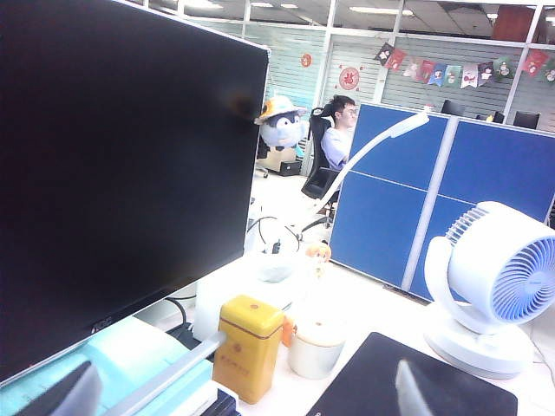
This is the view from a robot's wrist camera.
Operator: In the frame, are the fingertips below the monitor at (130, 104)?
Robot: Yes.
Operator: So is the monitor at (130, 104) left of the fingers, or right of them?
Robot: Left.
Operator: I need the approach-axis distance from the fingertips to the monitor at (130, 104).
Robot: Roughly 304 mm.
